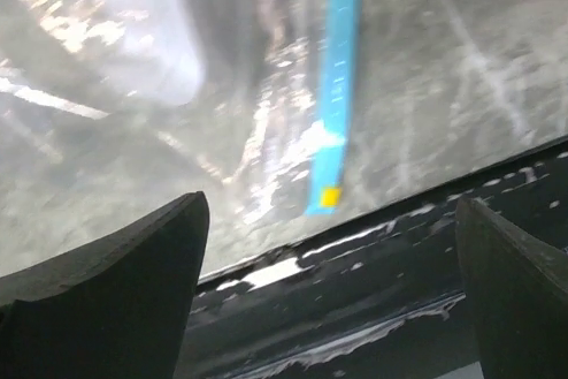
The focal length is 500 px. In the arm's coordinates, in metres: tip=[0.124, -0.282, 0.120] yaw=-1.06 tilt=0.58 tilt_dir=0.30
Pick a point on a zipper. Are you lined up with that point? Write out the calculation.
Zipper: pixel (343, 19)
Spot straight below the gripper: (311, 114)
Offset right in the image ≈ 0.015 m
Offset up in the image ≈ 0.048 m
Image right, in the arm's axes = (cos(yaw), sin(yaw)) = (cos(-1.06), sin(-1.06)) = (0.489, -0.872)
Image up, in the arm's axes = (-sin(yaw), cos(yaw)) = (0.872, 0.489)
Move = offset right × image right + offset up × image up = 0.015 × (0.489, -0.872) + 0.048 × (0.872, 0.489) = (0.049, 0.010) m
Target = tip + move = (0.124, -0.282) + (0.049, 0.010) = (0.173, -0.272) m
Distance to move = √(0.049² + 0.010²) = 0.050 m
Lined up (within 0.02 m)? 0.050 ≥ 0.02, so no
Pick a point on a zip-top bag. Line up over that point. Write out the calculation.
Zip-top bag: pixel (96, 42)
Spot straight below the gripper: (311, 114)
Offset right in the image ≈ -0.101 m
Offset up in the image ≈ 0.037 m
Image right, in the arm's axes = (cos(yaw), sin(yaw)) = (cos(-1.06), sin(-1.06)) = (0.489, -0.872)
Image up, in the arm's axes = (-sin(yaw), cos(yaw)) = (0.872, 0.489)
Move = offset right × image right + offset up × image up = -0.101 × (0.489, -0.872) + 0.037 × (0.872, 0.489) = (-0.017, 0.106) m
Target = tip + move = (0.124, -0.282) + (-0.017, 0.106) = (0.107, -0.176) m
Distance to move = √((-0.017)² + 0.106²) = 0.107 m
Lined up already (within 0.02 m)? 0.107 ≥ 0.02, so no
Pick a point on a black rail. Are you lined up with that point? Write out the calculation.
Black rail: pixel (555, 214)
Spot straight below the gripper: (311, 114)
Offset right in the image ≈ 0.138 m
Offset up in the image ≈ -0.060 m
Image right, in the arm's axes = (cos(yaw), sin(yaw)) = (cos(-1.06), sin(-1.06)) = (0.489, -0.872)
Image up, in the arm's axes = (-sin(yaw), cos(yaw)) = (0.872, 0.489)
Move = offset right × image right + offset up × image up = 0.138 × (0.489, -0.872) + (-0.060) × (0.872, 0.489) = (0.015, -0.150) m
Target = tip + move = (0.124, -0.282) + (0.015, -0.150) = (0.139, -0.432) m
Distance to move = √(0.015² + (-0.150)²) = 0.151 m
Lined up (within 0.02 m)? 0.151 ≥ 0.02, so no
